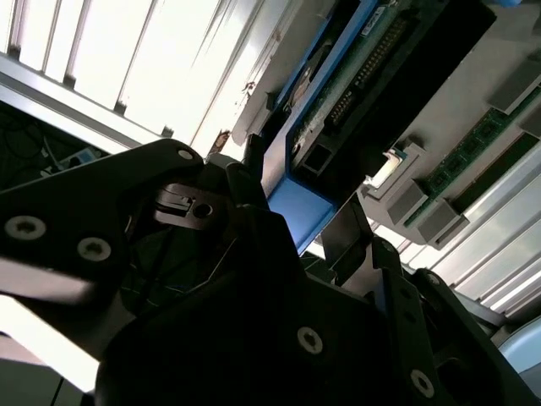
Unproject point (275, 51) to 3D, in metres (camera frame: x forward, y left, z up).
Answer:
(0.236, -0.005, 0.107)

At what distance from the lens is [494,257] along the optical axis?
0.328 metres

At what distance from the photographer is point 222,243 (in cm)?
10.3

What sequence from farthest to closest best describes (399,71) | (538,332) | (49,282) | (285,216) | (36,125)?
(36,125)
(538,332)
(285,216)
(399,71)
(49,282)

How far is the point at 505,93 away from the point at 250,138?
19.7 cm

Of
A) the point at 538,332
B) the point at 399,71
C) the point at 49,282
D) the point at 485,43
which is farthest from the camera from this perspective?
the point at 538,332

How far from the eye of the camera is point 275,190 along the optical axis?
4.48 inches

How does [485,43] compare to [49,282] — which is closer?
[49,282]

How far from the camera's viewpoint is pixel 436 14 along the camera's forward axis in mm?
88

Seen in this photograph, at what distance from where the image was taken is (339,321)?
0.264ft

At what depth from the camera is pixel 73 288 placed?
6.1 centimetres

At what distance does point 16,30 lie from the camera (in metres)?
0.232

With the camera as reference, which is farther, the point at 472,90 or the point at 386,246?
the point at 472,90

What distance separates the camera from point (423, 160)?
10.33 inches

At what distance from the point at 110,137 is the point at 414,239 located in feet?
0.920

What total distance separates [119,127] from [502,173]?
30.4cm

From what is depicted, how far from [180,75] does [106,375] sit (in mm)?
232

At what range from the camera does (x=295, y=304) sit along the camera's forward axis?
7.1 centimetres

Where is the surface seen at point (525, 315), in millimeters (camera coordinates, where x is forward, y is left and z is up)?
(362, -280, -125)

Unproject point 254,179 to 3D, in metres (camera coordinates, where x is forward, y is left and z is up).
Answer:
(0.117, 0.005, 0.008)

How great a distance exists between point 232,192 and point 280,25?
0.172 m

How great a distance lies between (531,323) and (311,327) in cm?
38.4

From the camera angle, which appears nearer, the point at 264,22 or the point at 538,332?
the point at 264,22
